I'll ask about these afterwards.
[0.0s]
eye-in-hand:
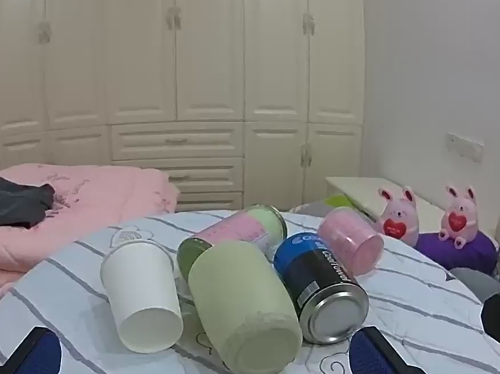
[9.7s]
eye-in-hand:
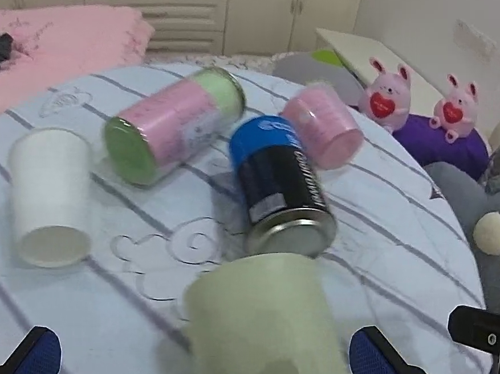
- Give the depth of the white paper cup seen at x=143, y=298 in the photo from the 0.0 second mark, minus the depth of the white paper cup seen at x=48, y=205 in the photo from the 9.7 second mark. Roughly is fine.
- 58 mm.
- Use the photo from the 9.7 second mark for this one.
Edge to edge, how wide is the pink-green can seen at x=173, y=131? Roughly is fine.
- 64 mm.
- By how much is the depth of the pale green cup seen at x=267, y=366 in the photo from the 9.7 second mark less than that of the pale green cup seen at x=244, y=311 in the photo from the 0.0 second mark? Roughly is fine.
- 102 mm.
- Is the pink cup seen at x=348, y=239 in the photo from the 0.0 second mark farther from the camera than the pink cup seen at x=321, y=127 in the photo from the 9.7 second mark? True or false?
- True.
